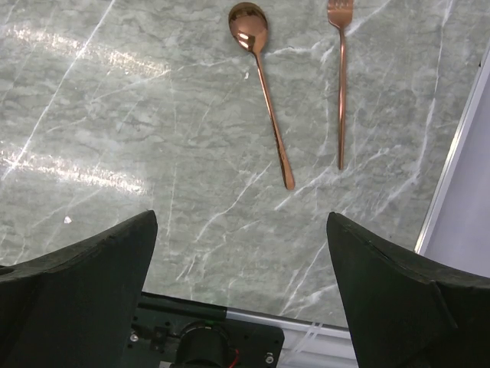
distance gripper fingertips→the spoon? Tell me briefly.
About 248mm straight-line.
